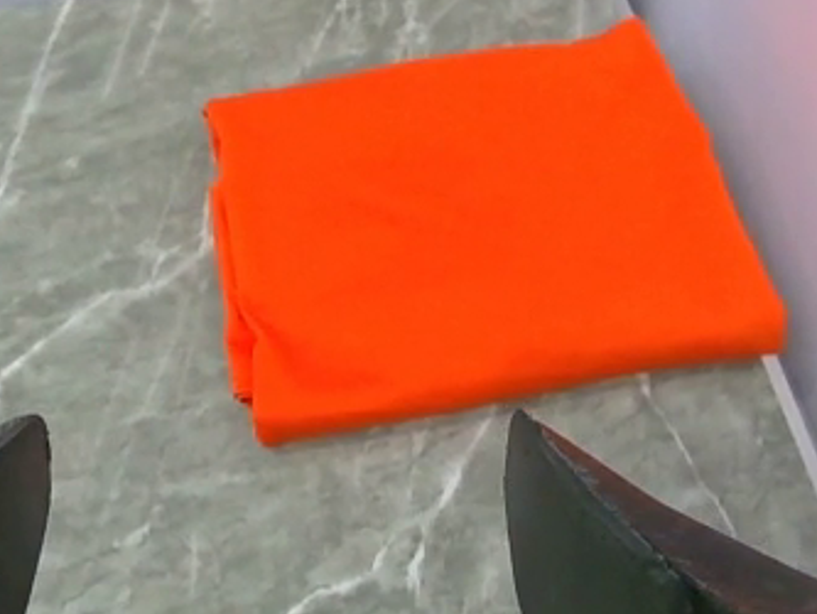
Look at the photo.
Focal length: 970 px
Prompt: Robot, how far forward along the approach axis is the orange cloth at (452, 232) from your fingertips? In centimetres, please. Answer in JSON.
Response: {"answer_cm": 25.5}

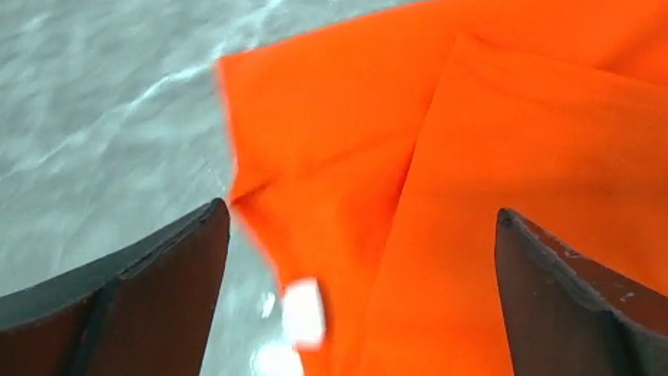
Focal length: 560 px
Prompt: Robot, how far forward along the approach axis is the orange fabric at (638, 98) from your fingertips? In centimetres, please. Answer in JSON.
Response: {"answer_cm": 8.3}

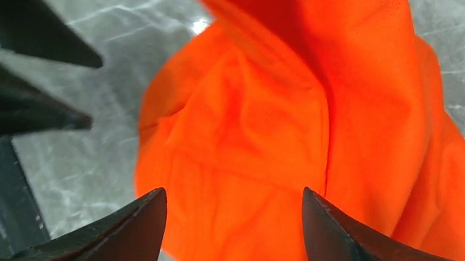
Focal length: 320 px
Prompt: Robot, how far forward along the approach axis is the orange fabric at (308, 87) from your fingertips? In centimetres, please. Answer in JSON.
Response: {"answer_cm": 8.1}

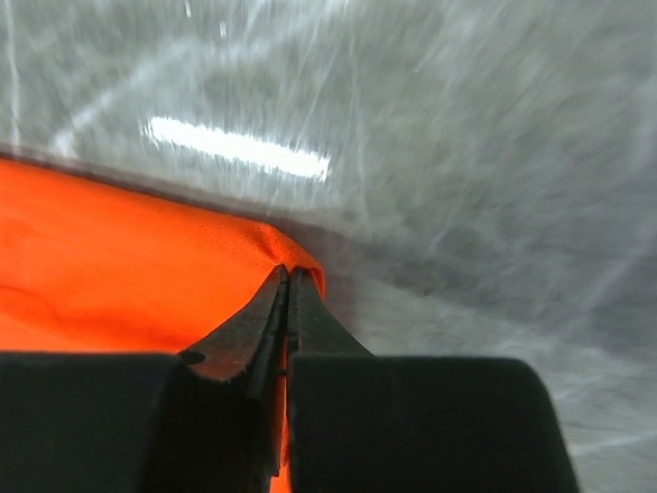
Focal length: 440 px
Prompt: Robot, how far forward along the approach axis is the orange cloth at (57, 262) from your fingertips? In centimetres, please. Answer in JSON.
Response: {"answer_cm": 3.6}

